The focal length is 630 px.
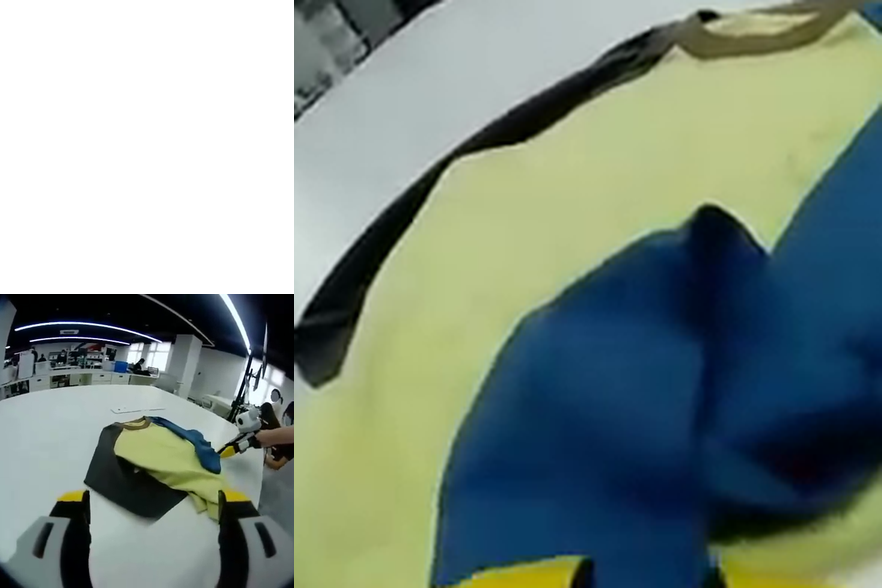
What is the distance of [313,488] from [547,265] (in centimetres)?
10.9

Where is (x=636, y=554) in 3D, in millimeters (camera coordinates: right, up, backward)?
(10, -54, -123)

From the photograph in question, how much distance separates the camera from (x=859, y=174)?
160mm

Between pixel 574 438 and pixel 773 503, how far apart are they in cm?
4.7

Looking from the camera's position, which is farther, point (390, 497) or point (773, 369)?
point (390, 497)

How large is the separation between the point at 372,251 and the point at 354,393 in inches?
6.08

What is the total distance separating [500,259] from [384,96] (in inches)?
27.30

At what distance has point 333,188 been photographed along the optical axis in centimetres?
59.0

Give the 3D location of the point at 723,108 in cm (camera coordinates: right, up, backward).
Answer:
(5.7, 7.9, -25.7)

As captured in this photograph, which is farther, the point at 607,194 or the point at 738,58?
the point at 738,58

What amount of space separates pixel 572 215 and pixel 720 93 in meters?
0.094

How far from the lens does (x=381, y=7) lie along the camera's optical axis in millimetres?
4826

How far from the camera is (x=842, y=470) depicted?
0.113 meters

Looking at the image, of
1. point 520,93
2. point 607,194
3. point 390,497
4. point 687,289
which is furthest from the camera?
point 520,93

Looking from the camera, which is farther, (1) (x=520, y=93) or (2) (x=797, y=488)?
(1) (x=520, y=93)

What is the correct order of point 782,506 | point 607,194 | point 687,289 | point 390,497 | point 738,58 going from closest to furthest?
point 782,506 < point 687,289 < point 390,497 < point 607,194 < point 738,58

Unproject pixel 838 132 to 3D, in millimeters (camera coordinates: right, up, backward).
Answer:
(91, 59, -210)

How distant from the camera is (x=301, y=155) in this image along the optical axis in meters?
0.909

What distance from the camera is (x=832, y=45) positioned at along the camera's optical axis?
24.9cm

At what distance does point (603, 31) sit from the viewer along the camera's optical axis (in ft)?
1.518

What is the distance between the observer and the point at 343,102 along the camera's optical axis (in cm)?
106.4

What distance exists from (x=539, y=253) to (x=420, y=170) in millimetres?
267

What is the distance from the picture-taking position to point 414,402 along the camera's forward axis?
19.1 cm
